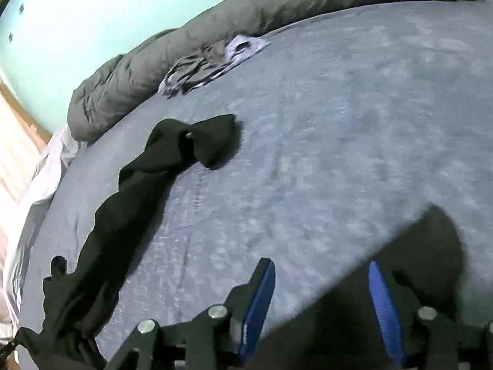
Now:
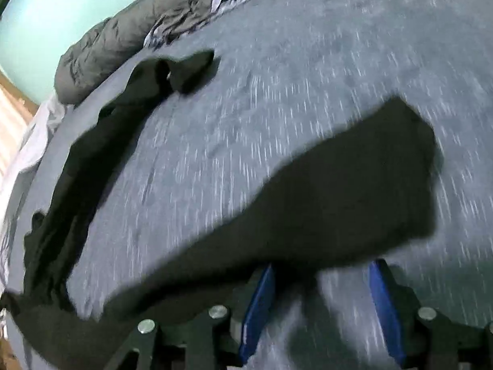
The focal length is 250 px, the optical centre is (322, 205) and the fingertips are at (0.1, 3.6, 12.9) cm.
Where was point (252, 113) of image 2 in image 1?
[287, 204]
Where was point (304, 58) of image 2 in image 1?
[333, 137]
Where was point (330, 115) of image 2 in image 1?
[368, 216]
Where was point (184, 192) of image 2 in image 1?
[226, 282]
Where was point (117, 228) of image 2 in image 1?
[154, 304]
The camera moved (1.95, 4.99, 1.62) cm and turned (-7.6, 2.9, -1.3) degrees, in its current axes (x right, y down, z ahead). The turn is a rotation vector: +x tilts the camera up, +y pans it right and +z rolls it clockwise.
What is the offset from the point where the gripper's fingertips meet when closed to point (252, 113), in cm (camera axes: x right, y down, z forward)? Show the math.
Match in image 1: (287, 204)
Lens distortion: too large to triangulate
Depth ≈ 20.2 cm
Right of the camera ≈ -6.1 cm
Down from the camera ≈ -8.0 cm
Offset = (right, down, depth) − fingertips = (-6.1, -8.0, 20.2) − (0.1, 3.6, 12.9) = (-6.2, -11.6, 7.3) cm
Would the fingertips close on that exact spot? no
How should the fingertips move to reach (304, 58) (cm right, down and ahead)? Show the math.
Match in image 1: (333, 137)
Lens distortion: too large to triangulate
Depth ≈ 22.5 cm
Right of the camera ≈ -1.8 cm
Down from the camera ≈ -15.1 cm
Offset = (right, down, depth) − fingertips = (-1.8, -15.1, 22.5) − (0.1, 3.6, 12.9) = (-1.9, -18.7, 9.6) cm
Would the fingertips close on that exact spot? no
